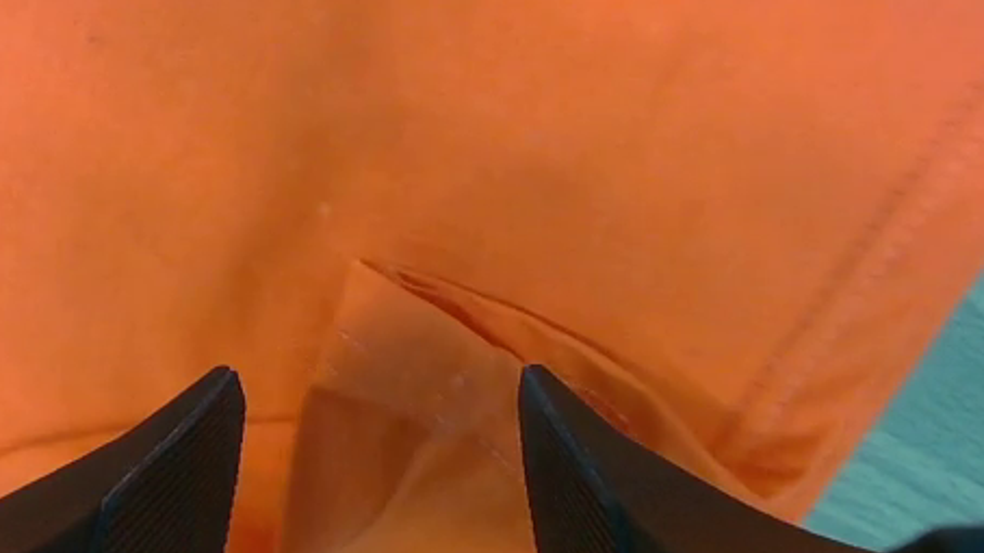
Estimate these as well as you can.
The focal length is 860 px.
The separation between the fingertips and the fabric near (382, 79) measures 6 cm.
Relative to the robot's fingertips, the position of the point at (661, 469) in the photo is lower.
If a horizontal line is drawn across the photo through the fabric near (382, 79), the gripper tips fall below it.
